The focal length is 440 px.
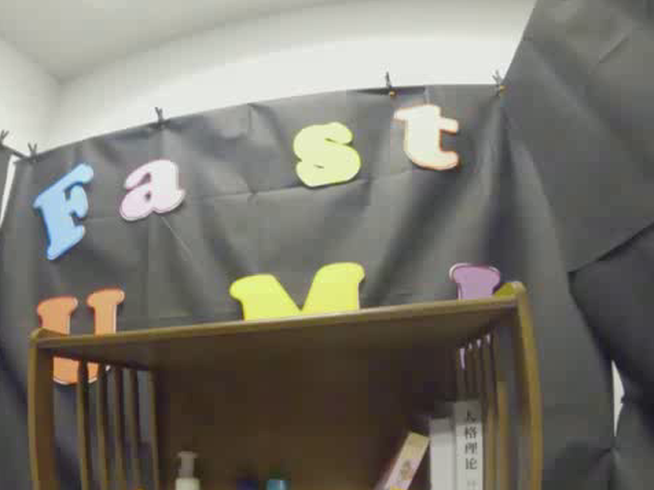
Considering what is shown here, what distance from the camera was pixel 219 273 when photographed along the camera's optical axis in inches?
47.66

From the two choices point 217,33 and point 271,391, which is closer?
point 271,391

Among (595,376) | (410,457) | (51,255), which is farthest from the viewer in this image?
(51,255)

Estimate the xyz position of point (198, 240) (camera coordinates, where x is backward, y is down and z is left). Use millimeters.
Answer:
(-1258, -21, 371)

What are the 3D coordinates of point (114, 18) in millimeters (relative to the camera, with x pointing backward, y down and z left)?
(-2120, -1675, 1184)

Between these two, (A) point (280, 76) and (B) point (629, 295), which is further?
(A) point (280, 76)

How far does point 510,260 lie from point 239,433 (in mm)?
850

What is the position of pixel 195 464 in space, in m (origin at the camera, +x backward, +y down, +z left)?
(-0.672, 0.446, 0.229)

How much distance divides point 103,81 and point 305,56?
1266 mm

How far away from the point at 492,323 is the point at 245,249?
882 millimetres

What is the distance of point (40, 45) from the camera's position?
2.128 metres

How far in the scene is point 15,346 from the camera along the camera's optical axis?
1078mm

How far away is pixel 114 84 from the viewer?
2.264m

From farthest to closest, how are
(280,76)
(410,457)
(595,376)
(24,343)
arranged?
(280,76)
(24,343)
(595,376)
(410,457)

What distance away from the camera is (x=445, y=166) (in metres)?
1.258

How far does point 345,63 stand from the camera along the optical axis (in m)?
1.964

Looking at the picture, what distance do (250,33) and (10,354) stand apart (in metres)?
2.187

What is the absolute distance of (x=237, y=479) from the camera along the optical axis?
25.94 inches

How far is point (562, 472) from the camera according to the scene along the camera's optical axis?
2.746 ft

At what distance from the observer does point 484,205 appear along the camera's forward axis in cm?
118.6

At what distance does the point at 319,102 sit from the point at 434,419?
1240 mm

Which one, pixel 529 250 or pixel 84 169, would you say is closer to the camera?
pixel 529 250

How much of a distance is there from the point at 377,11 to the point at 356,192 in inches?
64.30
